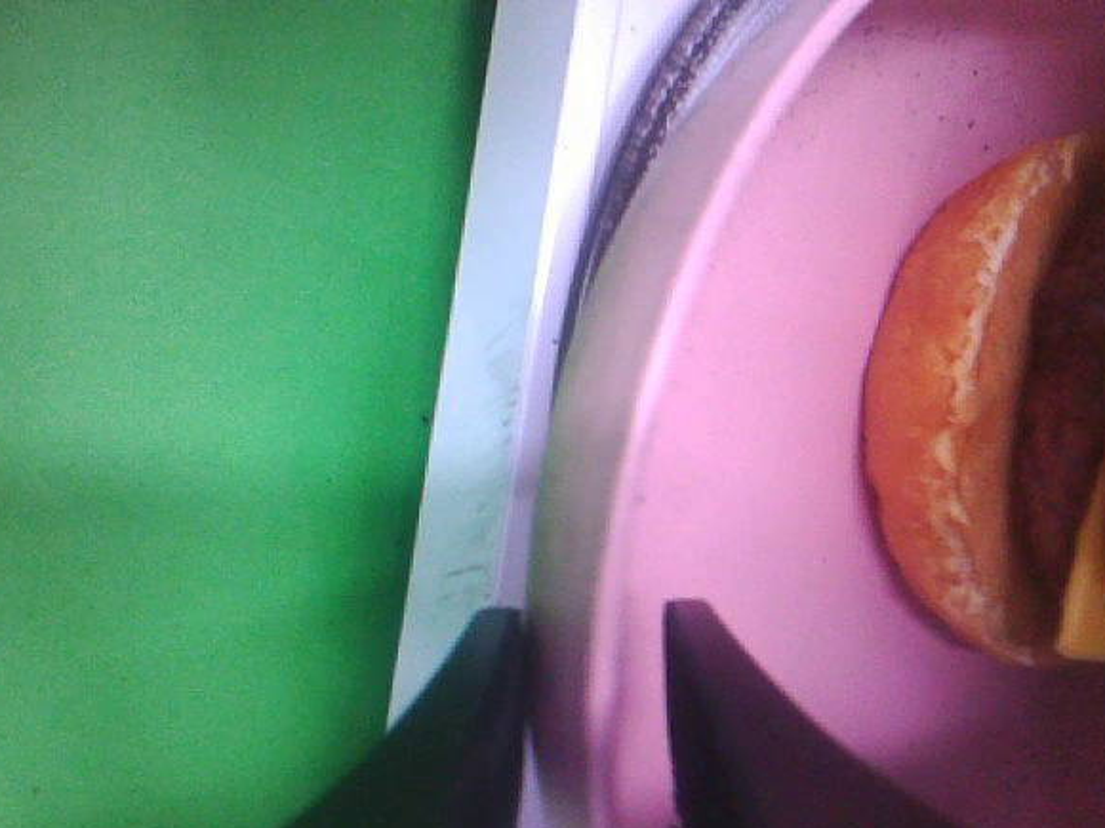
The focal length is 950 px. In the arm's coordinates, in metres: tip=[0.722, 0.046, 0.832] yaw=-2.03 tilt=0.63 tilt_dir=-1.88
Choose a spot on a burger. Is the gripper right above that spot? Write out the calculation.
Burger: at (1027, 419)
Spot straight below the gripper: (333, 490)
Error right in the picture ≈ 0.113 m
Error up in the picture ≈ 0.013 m
Picture right, in the arm's axes = (cos(yaw), sin(yaw)) = (cos(-2.03), sin(-2.03)) = (-0.443, -0.896)
Picture up, in the arm's axes = (-sin(yaw), cos(yaw)) = (0.896, -0.443)
Move = error right × picture right + error up × picture up = 0.113 × (-0.443, -0.896) + 0.013 × (0.896, -0.443) = (-0.038, -0.107) m
New position = tip + move = (0.722, 0.046) + (-0.038, -0.107) = (0.684, -0.061) m
Distance to move = √((-0.038)² + (-0.107)²) = 0.114 m
Lined up (within 0.02 m)? 0.114 ≥ 0.02, so no
